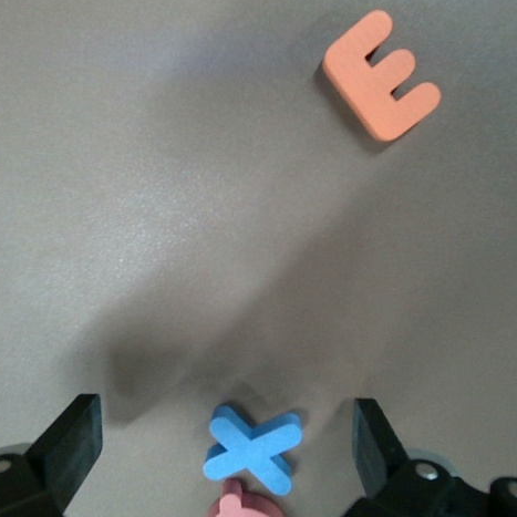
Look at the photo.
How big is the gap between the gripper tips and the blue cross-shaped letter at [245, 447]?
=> 0.7in
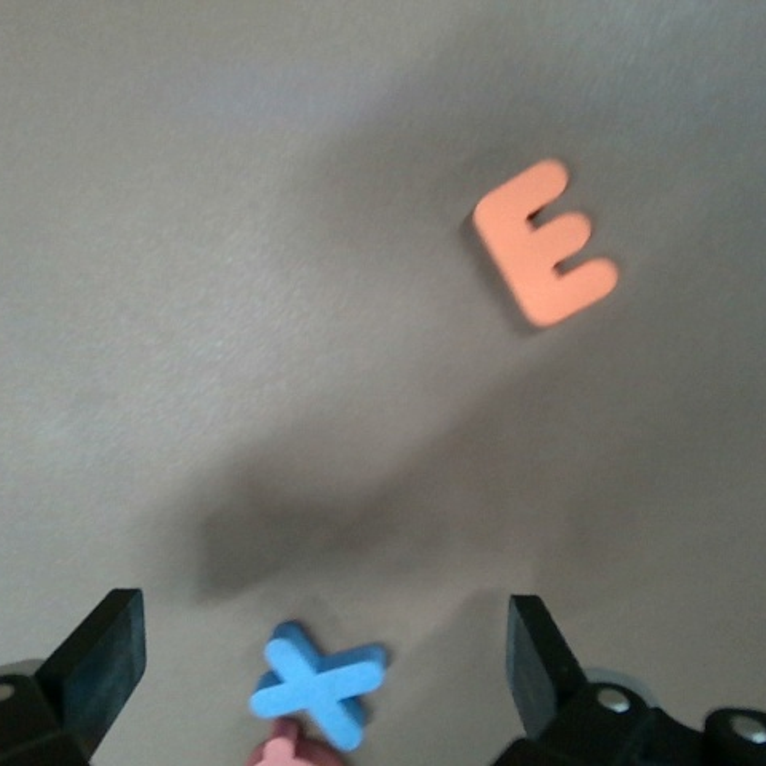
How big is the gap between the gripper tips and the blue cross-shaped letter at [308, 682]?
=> 0.6in
